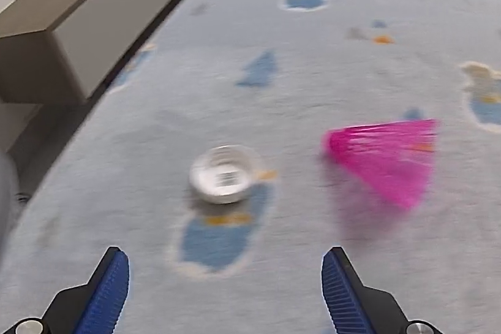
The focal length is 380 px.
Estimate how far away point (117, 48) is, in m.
0.855
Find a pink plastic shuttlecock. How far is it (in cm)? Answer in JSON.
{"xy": [388, 159], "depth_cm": 19.9}
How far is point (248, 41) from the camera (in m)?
0.354
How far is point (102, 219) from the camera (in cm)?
24.9
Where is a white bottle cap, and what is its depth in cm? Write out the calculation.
Position in the image: (225, 174)
Edges: (188, 175), (255, 175)
Size in the image = 255 - 188 = 67 px
Actual size ≈ 4.3 cm
Depth = focal length * actual size / size in the image = 380 * 4.3 / 67 = 24.4 cm
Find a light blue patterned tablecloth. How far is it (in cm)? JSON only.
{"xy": [498, 241], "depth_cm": 18.2}
